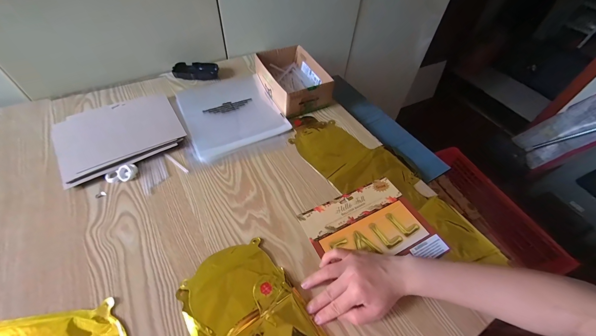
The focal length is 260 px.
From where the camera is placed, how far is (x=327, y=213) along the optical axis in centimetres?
44.5

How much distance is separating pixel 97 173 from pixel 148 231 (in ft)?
0.546

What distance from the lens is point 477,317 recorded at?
0.355 m

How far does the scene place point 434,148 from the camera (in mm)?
2040

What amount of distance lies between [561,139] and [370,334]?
202.9 cm

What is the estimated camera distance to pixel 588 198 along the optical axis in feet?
4.680

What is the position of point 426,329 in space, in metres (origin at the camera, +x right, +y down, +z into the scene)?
(0.173, 0.216, 0.342)

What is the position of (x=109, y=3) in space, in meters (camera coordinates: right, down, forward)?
(-0.427, -0.371, 0.578)

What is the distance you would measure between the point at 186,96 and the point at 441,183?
0.911 m

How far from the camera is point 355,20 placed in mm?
891

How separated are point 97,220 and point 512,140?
2251mm

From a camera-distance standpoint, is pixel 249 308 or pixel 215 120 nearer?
pixel 249 308

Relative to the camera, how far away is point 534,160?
1684 mm

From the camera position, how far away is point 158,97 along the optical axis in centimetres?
59.6

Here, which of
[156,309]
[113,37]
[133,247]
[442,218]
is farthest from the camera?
[113,37]

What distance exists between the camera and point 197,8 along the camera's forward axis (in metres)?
0.665

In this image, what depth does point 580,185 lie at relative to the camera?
142.2 centimetres

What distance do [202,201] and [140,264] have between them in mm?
128

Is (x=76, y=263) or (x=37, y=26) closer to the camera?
(x=76, y=263)

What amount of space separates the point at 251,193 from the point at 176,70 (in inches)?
16.53

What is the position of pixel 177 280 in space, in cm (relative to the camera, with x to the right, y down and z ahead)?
(-17.3, 16.1, 36.6)

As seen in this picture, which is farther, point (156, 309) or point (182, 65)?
point (182, 65)

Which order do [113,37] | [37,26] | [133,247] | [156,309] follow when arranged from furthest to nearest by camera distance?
[113,37] → [37,26] → [133,247] → [156,309]
